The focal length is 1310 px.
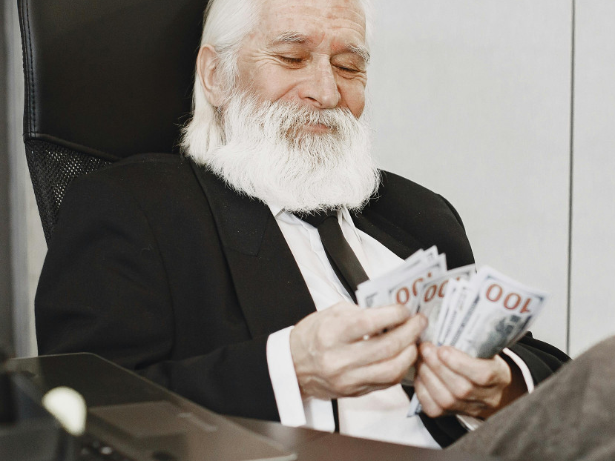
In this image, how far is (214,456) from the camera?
104 centimetres

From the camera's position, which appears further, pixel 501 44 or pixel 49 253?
pixel 501 44

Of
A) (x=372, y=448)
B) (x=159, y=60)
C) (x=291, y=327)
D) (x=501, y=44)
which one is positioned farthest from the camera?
(x=501, y=44)

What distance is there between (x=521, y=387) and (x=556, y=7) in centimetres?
178

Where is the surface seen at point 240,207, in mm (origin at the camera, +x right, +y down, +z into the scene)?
(-97, -34, 1960)

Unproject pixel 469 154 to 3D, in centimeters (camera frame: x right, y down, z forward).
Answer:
(44, -21, 352)

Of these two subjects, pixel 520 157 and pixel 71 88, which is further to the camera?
pixel 520 157

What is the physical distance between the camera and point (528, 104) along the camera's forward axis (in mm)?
3421

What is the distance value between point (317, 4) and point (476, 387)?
789 millimetres

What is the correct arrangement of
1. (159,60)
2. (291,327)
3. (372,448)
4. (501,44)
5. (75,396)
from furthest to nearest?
(501,44) > (159,60) > (291,327) > (372,448) > (75,396)

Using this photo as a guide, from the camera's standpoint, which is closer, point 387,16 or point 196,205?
point 196,205

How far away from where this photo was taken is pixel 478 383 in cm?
159

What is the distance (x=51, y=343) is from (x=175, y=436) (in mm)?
708

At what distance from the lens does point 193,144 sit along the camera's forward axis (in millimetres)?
2048

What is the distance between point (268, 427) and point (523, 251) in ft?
7.70

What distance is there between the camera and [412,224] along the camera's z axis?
7.06 ft

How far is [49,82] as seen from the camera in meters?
1.90

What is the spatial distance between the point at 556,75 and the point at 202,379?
1.98 m

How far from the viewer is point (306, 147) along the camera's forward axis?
2.06 meters

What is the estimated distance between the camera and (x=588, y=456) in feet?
3.32

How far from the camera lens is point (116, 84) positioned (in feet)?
6.49

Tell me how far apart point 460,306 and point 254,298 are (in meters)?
0.41

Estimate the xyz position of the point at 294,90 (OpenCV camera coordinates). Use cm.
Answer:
(-2, -23, 213)
